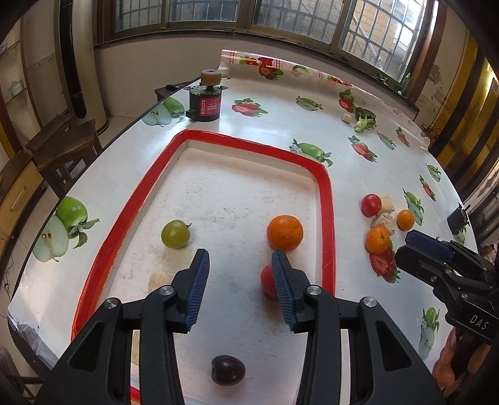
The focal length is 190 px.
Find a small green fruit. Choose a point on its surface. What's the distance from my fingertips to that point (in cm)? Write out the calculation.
Where the fingertips would meet: at (239, 254), depth ~ 13.1 cm
Small green fruit: at (175, 234), depth ~ 16.5 cm
Forward = object depth - fingertip depth = 16.5 - 13.1 = 3.4 cm
Right of the fingertips ~ -5.7 cm
Down from the fingertips ~ -0.8 cm
Straight-line distance = sqrt(forward**2 + right**2 + down**2) = sqrt(3.4**2 + (-5.7)**2 + (-0.8)**2) = 6.7 cm
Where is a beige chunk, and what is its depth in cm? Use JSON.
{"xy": [385, 220], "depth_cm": 20.8}
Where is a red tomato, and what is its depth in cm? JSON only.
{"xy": [371, 203], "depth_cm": 22.5}
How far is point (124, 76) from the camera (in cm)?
121.9
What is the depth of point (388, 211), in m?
0.23
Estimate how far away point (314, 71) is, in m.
0.41
